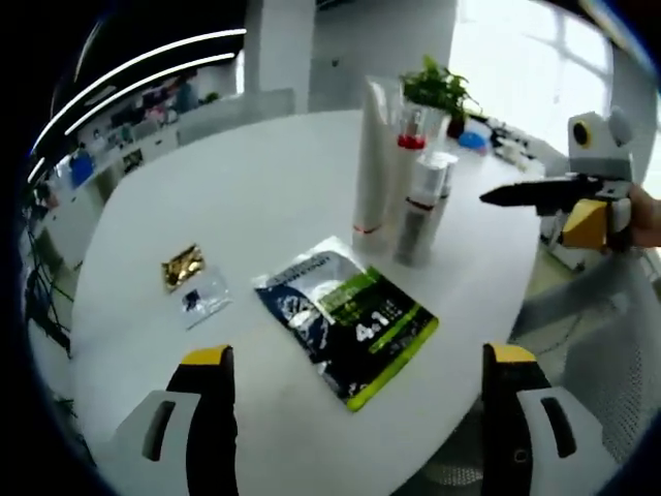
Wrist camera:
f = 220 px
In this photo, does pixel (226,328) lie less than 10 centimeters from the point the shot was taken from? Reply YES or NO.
NO
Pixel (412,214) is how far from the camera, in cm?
Roughly 20.0 centimeters.
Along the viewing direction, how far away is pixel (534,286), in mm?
Looks like 231 millimeters.
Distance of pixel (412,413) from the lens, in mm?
Roughly 135 millimeters.
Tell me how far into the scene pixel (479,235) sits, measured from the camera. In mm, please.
The depth is 304 millimeters.
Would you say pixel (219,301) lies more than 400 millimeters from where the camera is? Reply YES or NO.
NO
